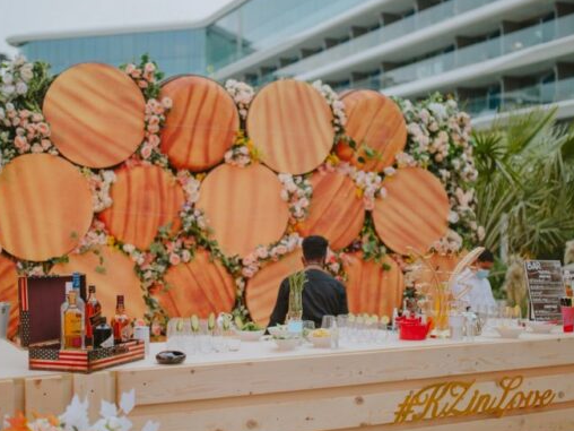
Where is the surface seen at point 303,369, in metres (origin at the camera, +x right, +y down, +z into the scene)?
(0.07, 0.70, 3.61)

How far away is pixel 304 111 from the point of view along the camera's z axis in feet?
21.6

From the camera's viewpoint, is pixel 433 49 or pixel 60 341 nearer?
pixel 60 341

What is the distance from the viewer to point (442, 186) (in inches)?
283

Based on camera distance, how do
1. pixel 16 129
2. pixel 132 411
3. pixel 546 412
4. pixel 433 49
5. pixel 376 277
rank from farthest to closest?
pixel 433 49 → pixel 376 277 → pixel 16 129 → pixel 546 412 → pixel 132 411

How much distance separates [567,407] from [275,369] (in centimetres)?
188

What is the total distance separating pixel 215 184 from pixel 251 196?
32 cm

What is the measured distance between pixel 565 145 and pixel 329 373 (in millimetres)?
6128

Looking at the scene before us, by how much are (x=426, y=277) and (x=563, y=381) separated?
0.93 meters

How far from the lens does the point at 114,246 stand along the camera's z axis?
5.74 metres

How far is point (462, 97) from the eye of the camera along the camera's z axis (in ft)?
107

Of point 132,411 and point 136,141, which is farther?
point 136,141

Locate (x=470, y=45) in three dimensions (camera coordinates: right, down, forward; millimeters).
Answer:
(7387, -6821, 31941)

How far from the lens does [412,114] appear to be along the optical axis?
719 cm

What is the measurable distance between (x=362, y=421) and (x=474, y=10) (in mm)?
28978

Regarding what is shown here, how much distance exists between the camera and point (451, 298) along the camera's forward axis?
14.6ft

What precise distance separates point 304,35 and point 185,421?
39.5 meters

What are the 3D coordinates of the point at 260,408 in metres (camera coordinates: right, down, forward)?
(-0.12, 0.86, 3.51)

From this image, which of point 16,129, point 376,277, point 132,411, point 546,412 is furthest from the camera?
point 376,277

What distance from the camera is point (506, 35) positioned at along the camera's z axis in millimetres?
29231

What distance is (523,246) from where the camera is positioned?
9.34m

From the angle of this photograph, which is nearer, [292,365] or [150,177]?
[292,365]

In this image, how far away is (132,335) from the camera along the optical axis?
11.6 feet
